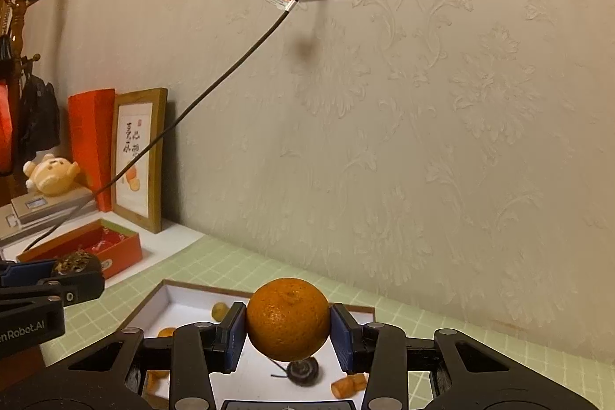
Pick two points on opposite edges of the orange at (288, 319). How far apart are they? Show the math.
True size ≈ 3.7 cm
Edge pixels: (288, 277), (288, 362)
Apparent size = 362 - 277 = 85 px
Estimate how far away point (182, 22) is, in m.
0.624
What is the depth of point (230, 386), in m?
0.369
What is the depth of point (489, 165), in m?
0.400
